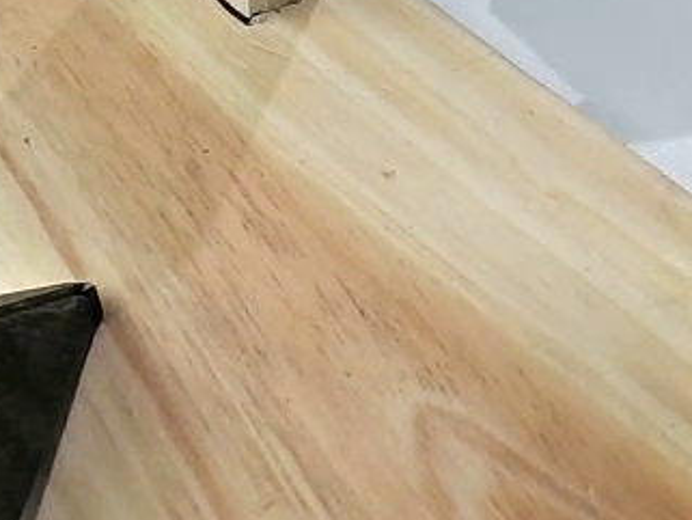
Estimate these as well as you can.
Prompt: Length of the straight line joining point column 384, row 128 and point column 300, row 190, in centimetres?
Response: 2.0 centimetres.

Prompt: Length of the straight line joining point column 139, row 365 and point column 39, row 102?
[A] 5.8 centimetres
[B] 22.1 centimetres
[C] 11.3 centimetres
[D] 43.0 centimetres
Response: A

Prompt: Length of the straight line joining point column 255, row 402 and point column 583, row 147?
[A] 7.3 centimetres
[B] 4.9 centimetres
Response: A

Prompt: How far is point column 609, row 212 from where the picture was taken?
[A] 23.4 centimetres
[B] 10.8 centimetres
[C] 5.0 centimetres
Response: B

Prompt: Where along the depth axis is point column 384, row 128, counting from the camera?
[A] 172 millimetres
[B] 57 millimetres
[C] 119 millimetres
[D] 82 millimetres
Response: C

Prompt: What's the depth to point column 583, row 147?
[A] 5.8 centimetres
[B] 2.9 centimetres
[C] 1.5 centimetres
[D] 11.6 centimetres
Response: D

